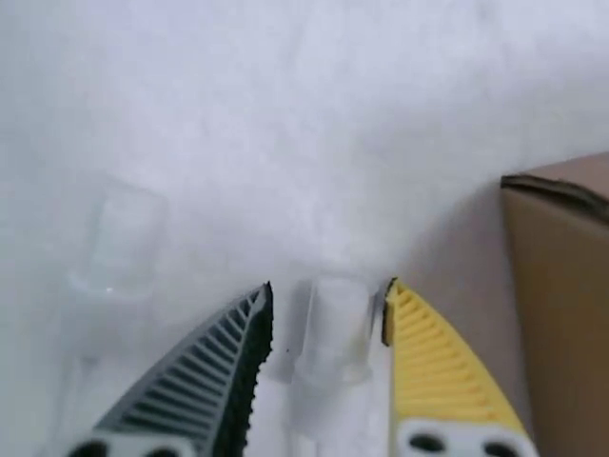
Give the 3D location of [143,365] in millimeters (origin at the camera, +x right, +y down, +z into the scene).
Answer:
(-60, 49, 158)

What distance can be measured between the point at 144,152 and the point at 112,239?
1.23 inches

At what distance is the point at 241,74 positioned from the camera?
132mm

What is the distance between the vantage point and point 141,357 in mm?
158

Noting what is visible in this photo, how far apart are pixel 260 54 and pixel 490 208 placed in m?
0.087

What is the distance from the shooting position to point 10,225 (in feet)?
0.474

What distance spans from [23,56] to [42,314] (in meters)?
0.086

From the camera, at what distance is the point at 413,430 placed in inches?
3.19

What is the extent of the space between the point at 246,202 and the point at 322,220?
0.026 m

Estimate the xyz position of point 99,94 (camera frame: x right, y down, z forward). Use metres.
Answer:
(-0.064, -0.043, 0.134)

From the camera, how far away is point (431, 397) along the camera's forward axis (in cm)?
9.0

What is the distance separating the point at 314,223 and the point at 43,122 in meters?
0.092

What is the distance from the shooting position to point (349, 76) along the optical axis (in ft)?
0.430

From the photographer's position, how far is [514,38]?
4.96 inches

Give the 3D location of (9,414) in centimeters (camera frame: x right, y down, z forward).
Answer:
(-11.0, 6.8, 16.0)

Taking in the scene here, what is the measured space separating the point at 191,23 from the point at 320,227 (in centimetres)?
7.3

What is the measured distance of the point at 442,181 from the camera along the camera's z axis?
13.8 centimetres

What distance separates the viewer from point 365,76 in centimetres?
13.1
